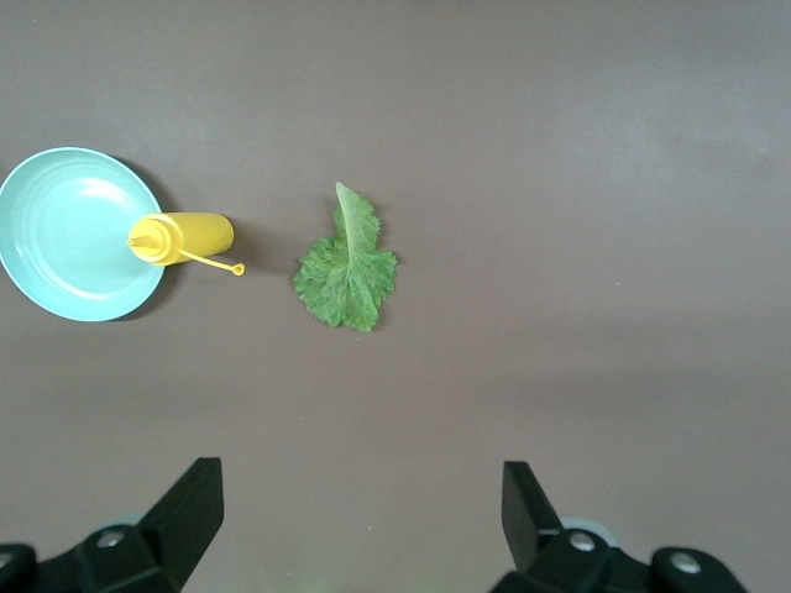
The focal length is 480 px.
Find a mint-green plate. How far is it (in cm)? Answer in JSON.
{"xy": [72, 203], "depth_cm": 55.5}
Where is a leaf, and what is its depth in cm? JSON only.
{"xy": [344, 278], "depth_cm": 56.2}
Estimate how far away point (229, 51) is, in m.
0.530
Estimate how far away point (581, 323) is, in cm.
58.4
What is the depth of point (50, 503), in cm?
63.4
